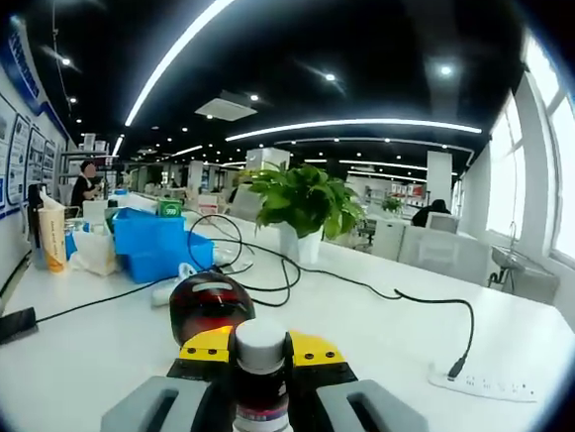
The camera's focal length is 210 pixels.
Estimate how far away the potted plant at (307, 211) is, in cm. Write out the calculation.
True size ≈ 27.3 cm
Edge pixels: (270, 170), (332, 238)
Size in pixels = √((332 − 270)² + (238 − 170)²) = 92 px
Depth = focal length × true size / size in pixels = 210 × 27.3 / 92 = 62.3 cm
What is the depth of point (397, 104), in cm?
251.1
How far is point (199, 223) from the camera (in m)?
1.18
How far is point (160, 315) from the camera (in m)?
0.31
